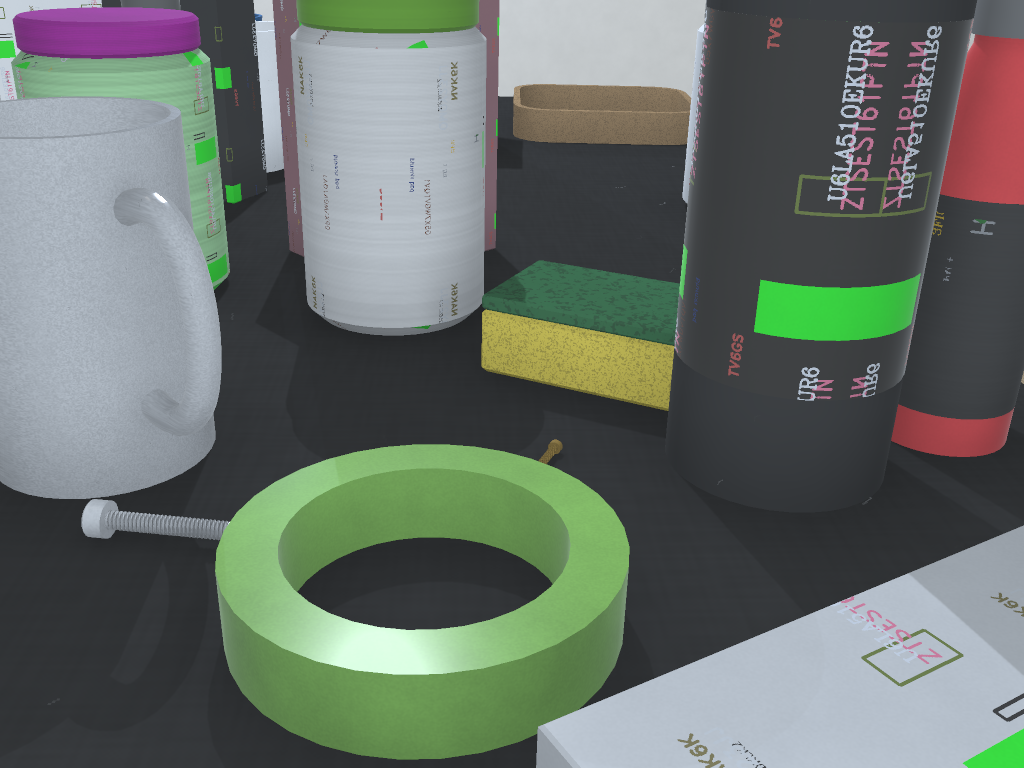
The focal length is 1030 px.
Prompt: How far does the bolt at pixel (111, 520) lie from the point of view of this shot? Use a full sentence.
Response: Relative to the camera, the bolt at pixel (111, 520) sits at a depth of 0.307 m.

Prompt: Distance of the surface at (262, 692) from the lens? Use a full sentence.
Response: The photo places the surface at (262, 692) at a depth of 0.241 m.

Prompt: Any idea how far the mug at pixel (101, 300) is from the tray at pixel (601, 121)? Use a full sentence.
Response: The distance of the mug at pixel (101, 300) from the tray at pixel (601, 121) is about 0.625 m.

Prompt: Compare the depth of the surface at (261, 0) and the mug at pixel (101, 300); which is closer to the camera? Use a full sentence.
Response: Measured from the camera, the closer of the surface at (261, 0) and the mug at pixel (101, 300) is the mug at pixel (101, 300).

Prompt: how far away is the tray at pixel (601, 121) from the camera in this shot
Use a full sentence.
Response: Along the camera's viewing axis, the tray at pixel (601, 121) is 0.867 m out.

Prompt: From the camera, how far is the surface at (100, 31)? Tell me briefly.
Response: The surface at (100, 31) is at a depth of 0.432 m.

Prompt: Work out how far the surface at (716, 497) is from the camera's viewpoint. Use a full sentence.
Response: The distance from the camera to the surface at (716, 497) is 0.341 m.

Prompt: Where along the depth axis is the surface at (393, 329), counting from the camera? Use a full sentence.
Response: In camera coordinates, the surface at (393, 329) has a depth of 0.459 m.

